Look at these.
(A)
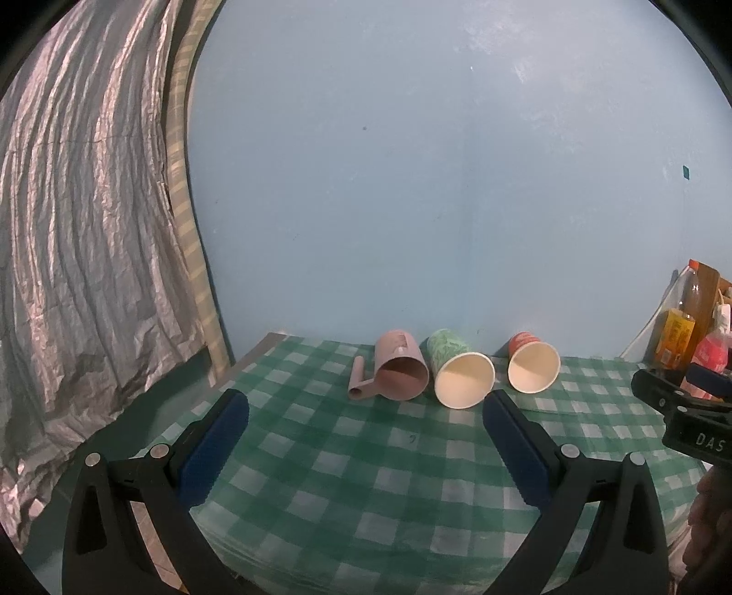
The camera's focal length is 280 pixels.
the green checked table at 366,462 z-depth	10.8 inches.
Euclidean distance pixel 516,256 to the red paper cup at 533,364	7.2 inches.
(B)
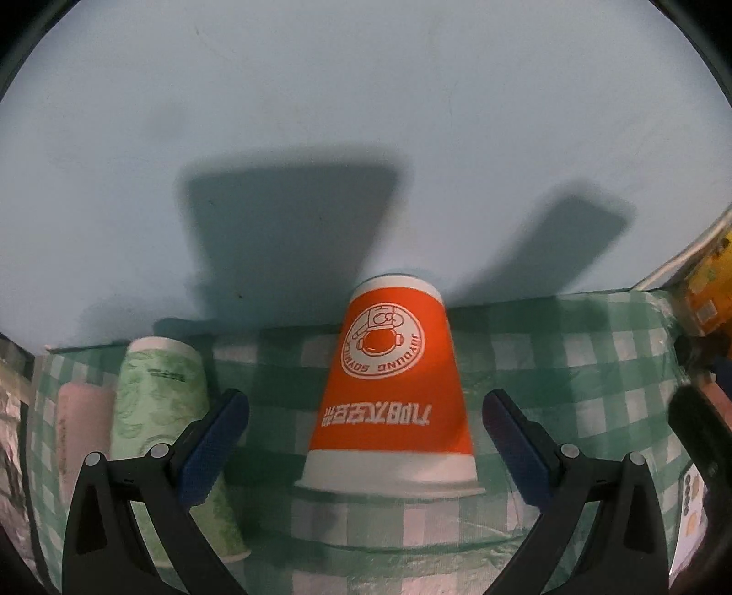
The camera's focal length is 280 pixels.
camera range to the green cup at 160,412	4.4 inches.
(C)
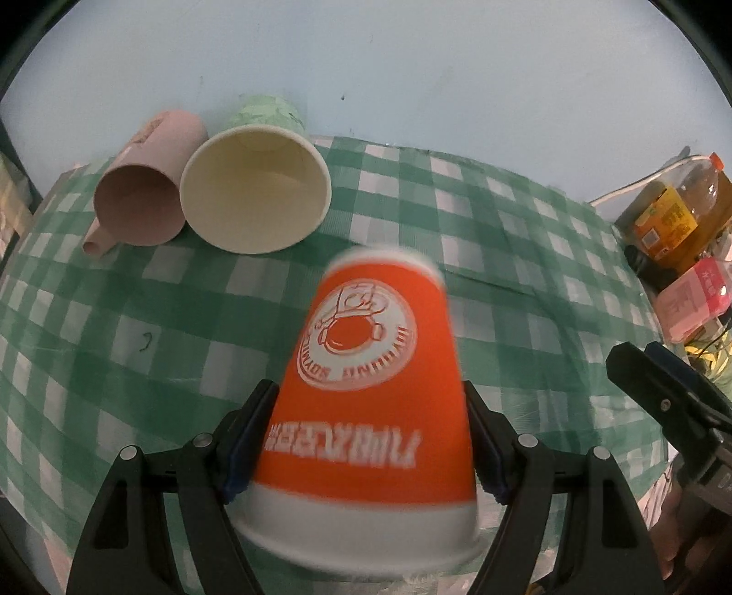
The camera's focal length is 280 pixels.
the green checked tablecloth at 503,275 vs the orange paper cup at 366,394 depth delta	4.9 inches.
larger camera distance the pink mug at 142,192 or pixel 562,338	Pixel 562,338.
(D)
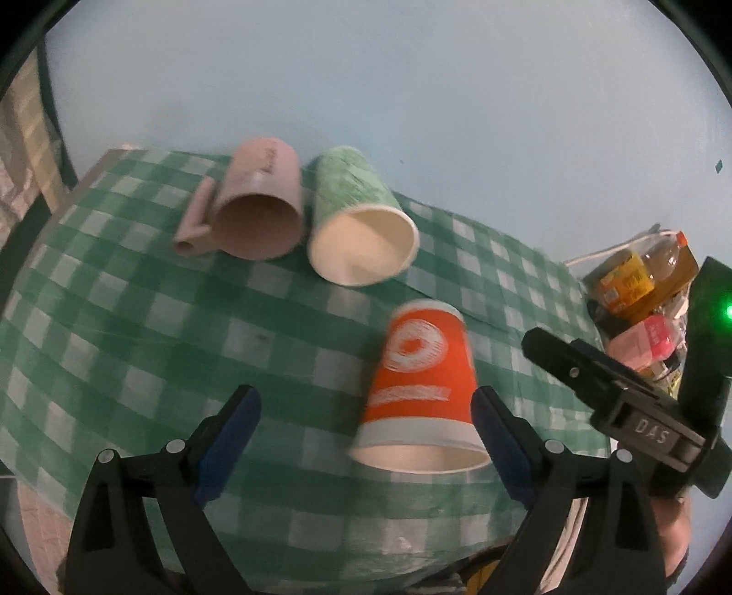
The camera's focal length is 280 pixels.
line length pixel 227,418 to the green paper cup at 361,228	8.3 inches.
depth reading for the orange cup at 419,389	6.2 inches.
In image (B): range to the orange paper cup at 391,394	4.1 inches.
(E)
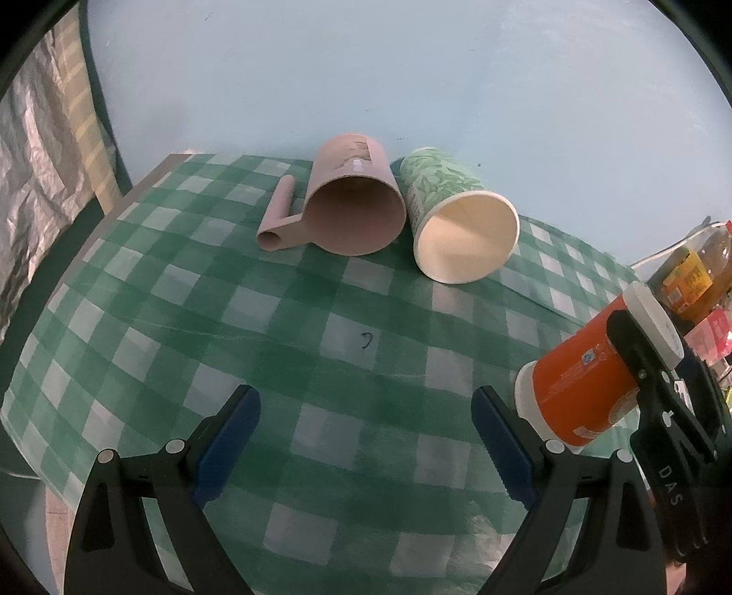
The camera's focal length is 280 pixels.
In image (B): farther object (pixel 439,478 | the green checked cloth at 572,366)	The green checked cloth at 572,366.
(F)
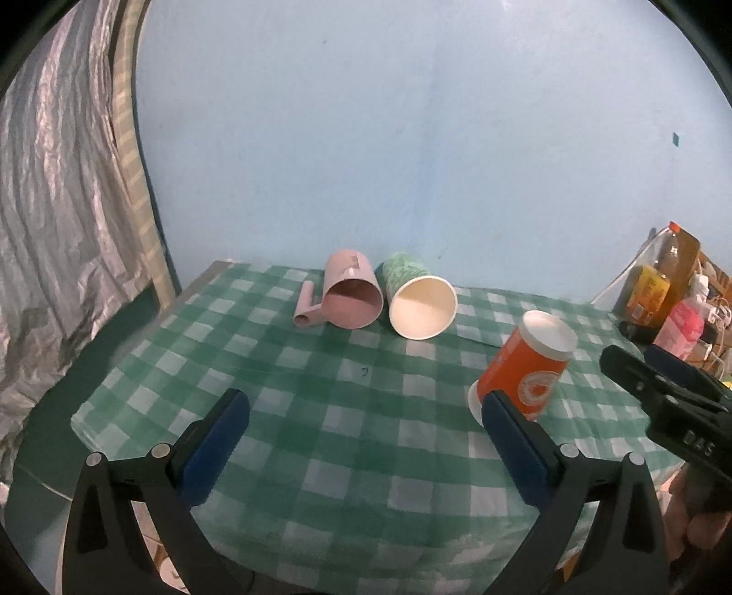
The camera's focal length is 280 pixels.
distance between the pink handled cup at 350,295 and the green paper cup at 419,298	3.7 inches.
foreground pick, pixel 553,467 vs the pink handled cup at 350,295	Pixel 553,467.
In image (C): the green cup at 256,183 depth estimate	6.7 inches.
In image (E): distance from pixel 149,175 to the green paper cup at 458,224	14.4 inches.
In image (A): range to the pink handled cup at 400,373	16.4 inches.
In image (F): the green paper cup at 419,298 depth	14.9 inches.
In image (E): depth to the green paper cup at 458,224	9.2 inches.
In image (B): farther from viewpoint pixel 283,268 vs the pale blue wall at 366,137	Pixel 283,268.
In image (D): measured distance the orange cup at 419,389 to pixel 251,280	6.0 inches.
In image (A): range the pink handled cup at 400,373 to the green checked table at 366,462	6.6 inches.
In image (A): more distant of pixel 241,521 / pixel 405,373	Pixel 405,373.
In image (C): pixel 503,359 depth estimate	6.6 inches.
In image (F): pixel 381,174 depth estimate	15.4 inches.
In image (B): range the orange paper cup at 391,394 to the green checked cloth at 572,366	6.7 inches.
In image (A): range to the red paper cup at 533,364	15.5 inches.
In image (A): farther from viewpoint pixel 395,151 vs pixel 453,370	Pixel 395,151.
